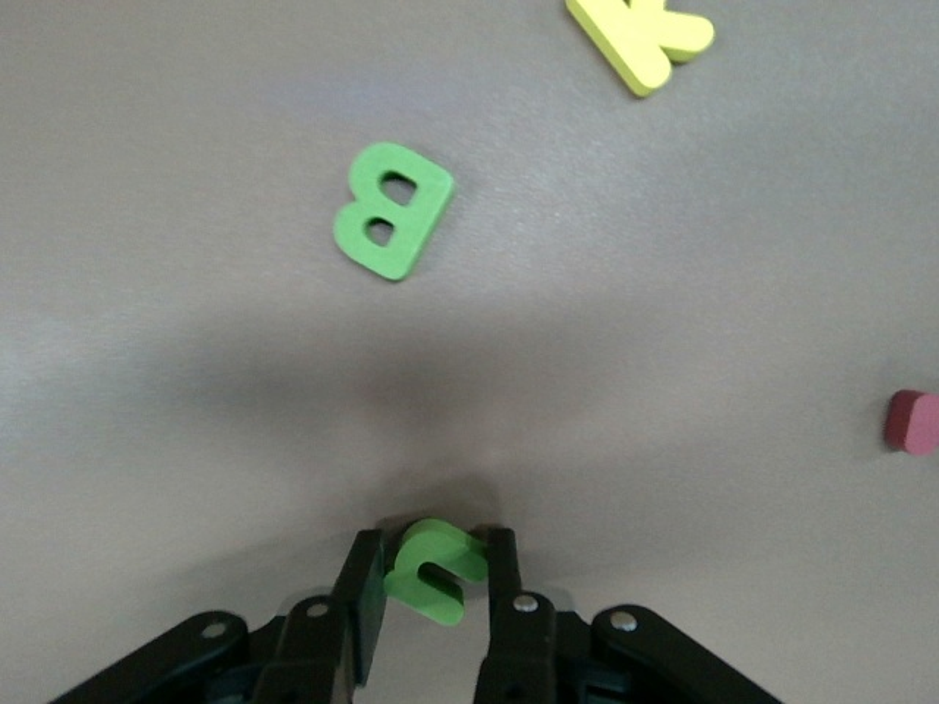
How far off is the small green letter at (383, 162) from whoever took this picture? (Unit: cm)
Its depth is about 13.9 cm.
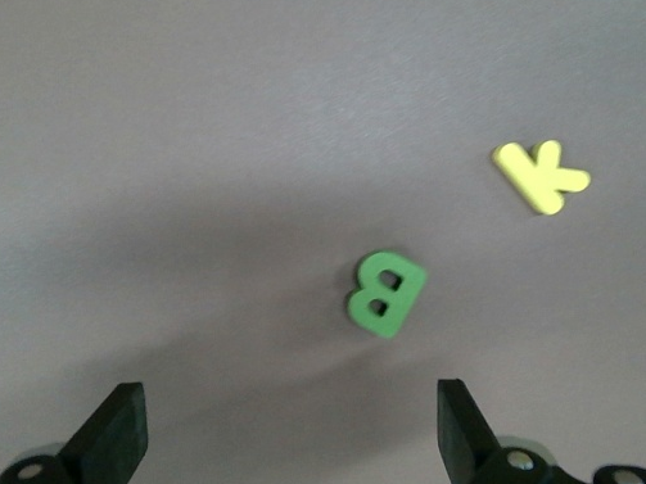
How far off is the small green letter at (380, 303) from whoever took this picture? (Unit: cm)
Its depth is about 19.6 cm.
